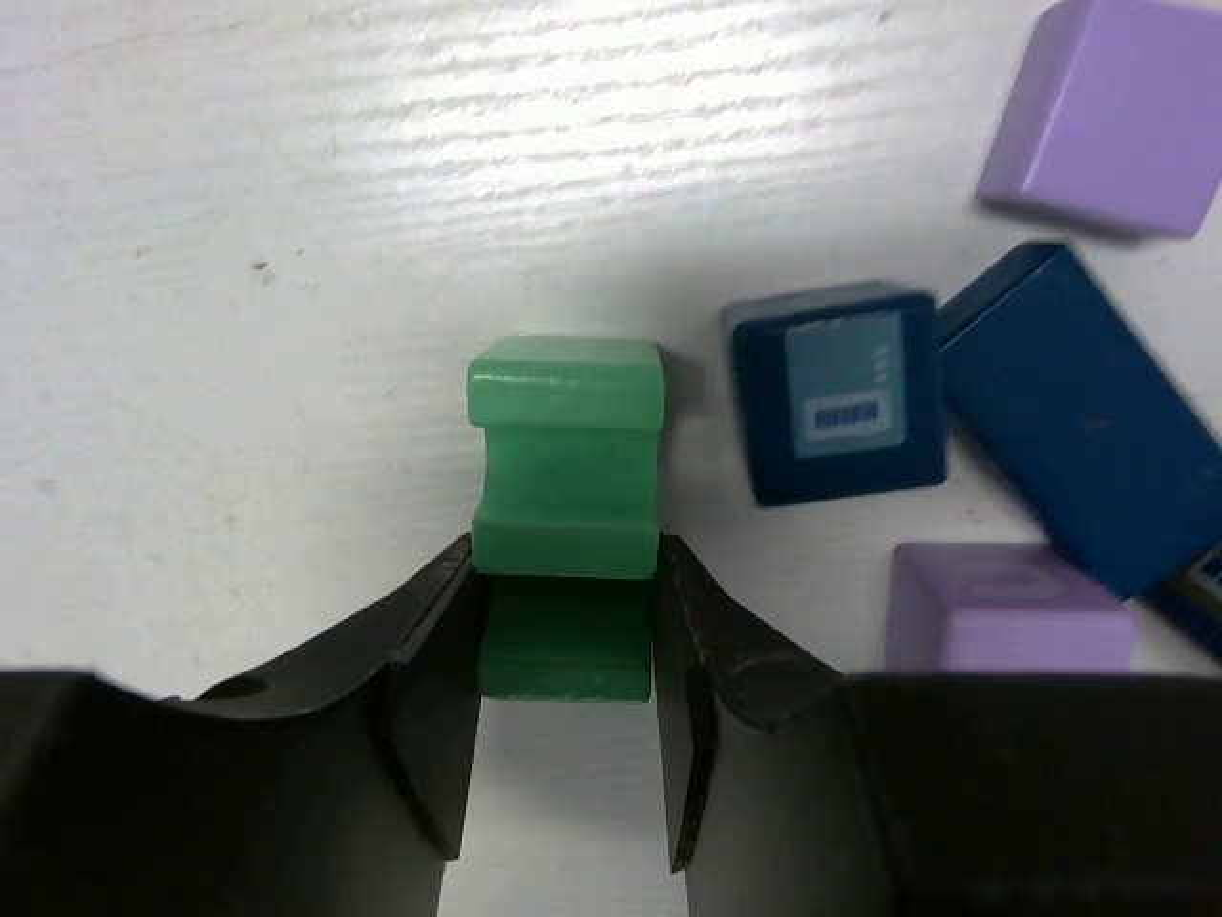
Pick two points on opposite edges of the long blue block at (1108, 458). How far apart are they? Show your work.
Real size ≈ 6.1 cm
Opposite edges: (974, 281), (1189, 564)
Apparent size = √((1189 − 974)² + (564 − 281)²) = 355 px
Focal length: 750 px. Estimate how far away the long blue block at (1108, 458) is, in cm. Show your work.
Distance from the camera = focal length × real size / apparent size = 750 × 6.1 / 355 = 12.9 cm
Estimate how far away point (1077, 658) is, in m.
0.119
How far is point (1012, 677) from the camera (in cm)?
3.4
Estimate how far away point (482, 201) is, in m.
0.134
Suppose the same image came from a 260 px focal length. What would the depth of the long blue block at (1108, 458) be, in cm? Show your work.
Distance from the camera = focal length × real size / apparent size = 260 × 6.1 / 355 = 4.5 cm
